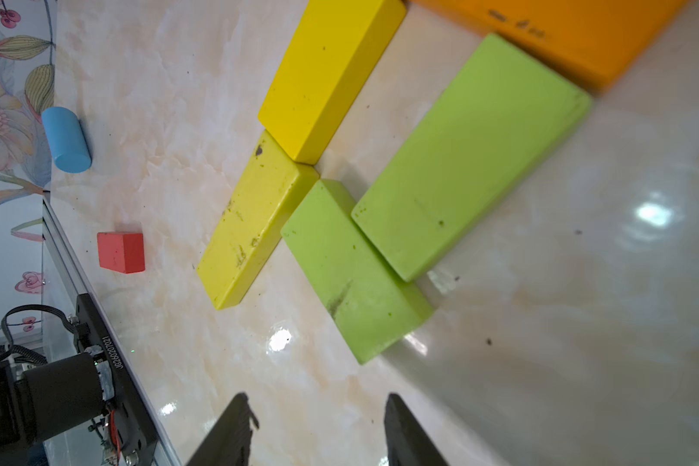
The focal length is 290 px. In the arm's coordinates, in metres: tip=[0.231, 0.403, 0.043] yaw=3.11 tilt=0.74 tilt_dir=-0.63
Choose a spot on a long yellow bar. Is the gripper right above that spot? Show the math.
Long yellow bar: at (275, 185)
Spot straight below the gripper: (370, 377)
Gap right in the picture: about -0.038 m
Gap up in the picture: about 0.074 m
Picture right, in the arm's axes = (cos(yaw), sin(yaw)) = (cos(3.11), sin(3.11)) = (-1.000, 0.032)
Picture up, in the arm's axes = (-sin(yaw), cos(yaw)) = (-0.032, -1.000)
Move = gap right * picture right + gap up * picture up = -0.038 * (-1.000, 0.032) + 0.074 * (-0.032, -1.000) = (0.036, -0.075) m
Goal = tip + move = (0.231, 0.403) + (0.036, -0.075) = (0.267, 0.328) m
Length of the move = sqrt(0.036^2 + (-0.075)^2) = 0.083 m
Lined up (within 0.02 m)? 0.083 >= 0.02, so no
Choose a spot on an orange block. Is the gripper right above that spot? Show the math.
Orange block: at (586, 37)
Spot straight below the gripper: (370, 377)
Gap right in the picture: about 0.060 m
Gap up in the picture: about 0.097 m
Picture right, in the arm's axes = (cos(yaw), sin(yaw)) = (cos(3.11), sin(3.11)) = (-1.000, 0.032)
Picture up, in the arm's axes = (-sin(yaw), cos(yaw)) = (-0.032, -1.000)
Move = gap right * picture right + gap up * picture up = 0.060 * (-1.000, 0.032) + 0.097 * (-0.032, -1.000) = (-0.063, -0.095) m
Goal = tip + move = (0.231, 0.403) + (-0.063, -0.095) = (0.168, 0.308) m
Length of the move = sqrt((-0.063)^2 + (-0.095)^2) = 0.114 m
Lined up (within 0.02 m)? 0.114 >= 0.02, so no
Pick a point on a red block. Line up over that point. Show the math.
Red block: at (119, 246)
Spot straight below the gripper: (370, 377)
Gap right in the picture: about -0.218 m
Gap up in the picture: about 0.042 m
Picture right, in the arm's axes = (cos(yaw), sin(yaw)) = (cos(3.11), sin(3.11)) = (-1.000, 0.032)
Picture up, in the arm's axes = (-sin(yaw), cos(yaw)) = (-0.032, -1.000)
Move = gap right * picture right + gap up * picture up = -0.218 * (-1.000, 0.032) + 0.042 * (-0.032, -1.000) = (0.217, -0.049) m
Goal = tip + move = (0.231, 0.403) + (0.217, -0.049) = (0.448, 0.354) m
Length of the move = sqrt(0.217^2 + (-0.049)^2) = 0.222 m
Lined up already (within 0.02 m)? 0.222 >= 0.02, so no
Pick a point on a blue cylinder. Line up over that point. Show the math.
Blue cylinder: at (64, 132)
Spot straight below the gripper: (370, 377)
Gap right in the picture: about -0.326 m
Gap up in the picture: about 0.142 m
Picture right, in the arm's axes = (cos(yaw), sin(yaw)) = (cos(3.11), sin(3.11)) = (-1.000, 0.032)
Picture up, in the arm's axes = (-sin(yaw), cos(yaw)) = (-0.032, -1.000)
Move = gap right * picture right + gap up * picture up = -0.326 * (-1.000, 0.032) + 0.142 * (-0.032, -1.000) = (0.321, -0.152) m
Goal = tip + move = (0.231, 0.403) + (0.321, -0.152) = (0.552, 0.251) m
Length of the move = sqrt(0.321^2 + (-0.152)^2) = 0.355 m
Lined up already (within 0.02 m)? 0.355 >= 0.02, so no
